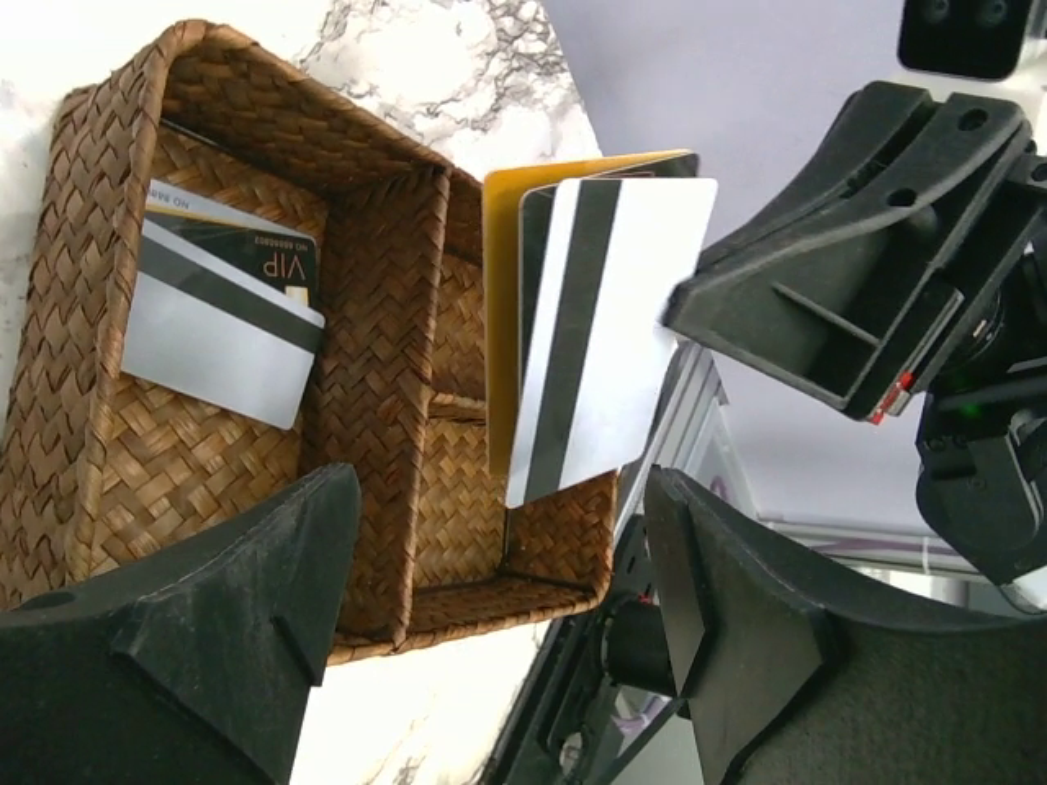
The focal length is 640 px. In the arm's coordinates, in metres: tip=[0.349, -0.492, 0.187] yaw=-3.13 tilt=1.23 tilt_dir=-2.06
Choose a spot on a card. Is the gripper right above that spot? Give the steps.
Card: at (627, 237)
Where the gripper would land: (177, 474)
Gap right in the image ≈ 0.012 m
Gap up in the image ≈ 0.056 m
Image right, in the arm's axes = (cos(yaw), sin(yaw)) = (cos(-3.13), sin(-3.13)) = (-1.000, -0.012)
Image up, in the arm's axes = (-sin(yaw), cos(yaw)) = (0.012, -1.000)
Move = gap right × image right + gap up × image up = 0.012 × (-1.000, -0.012) + 0.056 × (0.012, -1.000) = (-0.011, -0.056) m
New position = tip + move = (0.349, -0.492) + (-0.011, -0.056) = (0.338, -0.548) m
Distance to move = √((-0.011)² + (-0.056)²) = 0.057 m
Lined up (within 0.02 m)? 0.057 ≥ 0.02, so no
